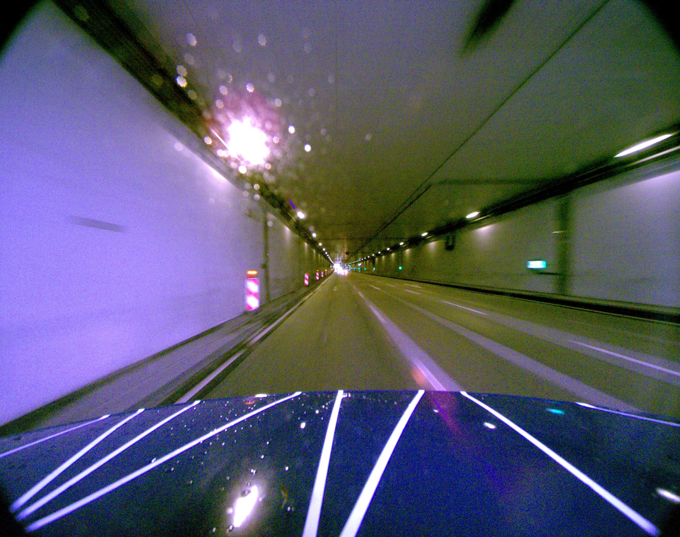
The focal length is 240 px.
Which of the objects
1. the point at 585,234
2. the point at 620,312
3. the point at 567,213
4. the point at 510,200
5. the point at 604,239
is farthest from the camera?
the point at 510,200

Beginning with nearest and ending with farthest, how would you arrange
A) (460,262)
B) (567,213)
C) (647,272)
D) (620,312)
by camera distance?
1. (620,312)
2. (647,272)
3. (567,213)
4. (460,262)

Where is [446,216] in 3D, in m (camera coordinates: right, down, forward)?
(7.44, -3.86, 16.90)

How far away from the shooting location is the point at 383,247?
42294 millimetres

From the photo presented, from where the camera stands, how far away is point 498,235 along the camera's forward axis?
1401 centimetres

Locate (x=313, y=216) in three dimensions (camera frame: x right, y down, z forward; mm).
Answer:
(-1803, -3506, 15445)

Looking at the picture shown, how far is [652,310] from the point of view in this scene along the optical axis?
624 centimetres

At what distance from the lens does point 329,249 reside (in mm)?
41840

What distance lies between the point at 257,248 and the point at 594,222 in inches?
497

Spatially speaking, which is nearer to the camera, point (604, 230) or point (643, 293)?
point (643, 293)

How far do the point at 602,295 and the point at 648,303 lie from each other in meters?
1.44

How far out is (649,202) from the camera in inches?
283

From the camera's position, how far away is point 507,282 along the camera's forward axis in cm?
1344

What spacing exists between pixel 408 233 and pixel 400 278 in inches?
269

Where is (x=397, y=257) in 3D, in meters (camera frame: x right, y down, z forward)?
(8.95, -2.10, 38.22)

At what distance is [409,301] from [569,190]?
7.76 m

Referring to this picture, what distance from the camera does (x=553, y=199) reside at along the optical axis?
34.0ft

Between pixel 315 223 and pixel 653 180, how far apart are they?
15.5 metres

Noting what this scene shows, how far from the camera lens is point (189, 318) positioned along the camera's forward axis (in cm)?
506

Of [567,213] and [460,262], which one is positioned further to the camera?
[460,262]

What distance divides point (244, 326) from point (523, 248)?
1348 cm

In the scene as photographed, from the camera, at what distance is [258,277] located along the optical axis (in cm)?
937

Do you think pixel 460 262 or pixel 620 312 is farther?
pixel 460 262
